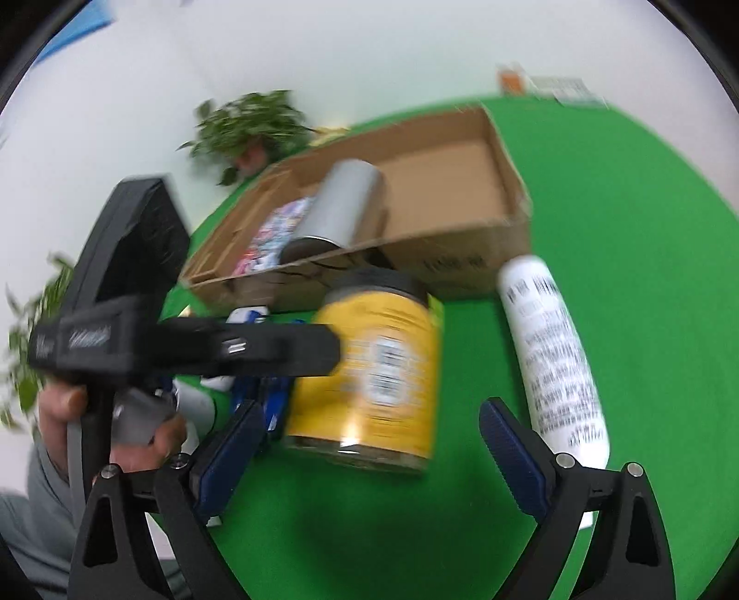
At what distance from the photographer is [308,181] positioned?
50.8 centimetres

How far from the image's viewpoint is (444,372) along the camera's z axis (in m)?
0.190

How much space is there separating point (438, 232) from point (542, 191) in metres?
0.181

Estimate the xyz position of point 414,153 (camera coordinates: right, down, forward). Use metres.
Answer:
(0.072, -0.270, 0.399)

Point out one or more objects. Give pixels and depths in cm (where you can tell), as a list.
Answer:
- potted plant [250,129]: 75.2 cm
- jar [374,369]

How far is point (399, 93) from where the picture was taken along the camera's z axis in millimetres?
692

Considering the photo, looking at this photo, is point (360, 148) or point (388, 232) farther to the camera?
point (360, 148)

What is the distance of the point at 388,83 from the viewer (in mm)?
667

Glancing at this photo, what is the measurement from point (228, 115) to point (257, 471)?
110.6 centimetres

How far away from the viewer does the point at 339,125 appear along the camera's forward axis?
0.847 m

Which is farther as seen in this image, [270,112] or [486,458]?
[270,112]

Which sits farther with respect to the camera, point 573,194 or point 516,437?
point 573,194

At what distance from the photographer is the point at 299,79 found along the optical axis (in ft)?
2.294

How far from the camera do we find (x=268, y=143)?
2.865 feet

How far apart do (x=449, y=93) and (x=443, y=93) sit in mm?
17

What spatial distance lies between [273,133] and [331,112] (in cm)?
21.7

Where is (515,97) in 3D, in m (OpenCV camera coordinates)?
(0.393, -0.602, 0.512)

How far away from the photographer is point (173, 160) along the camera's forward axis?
0.716 m
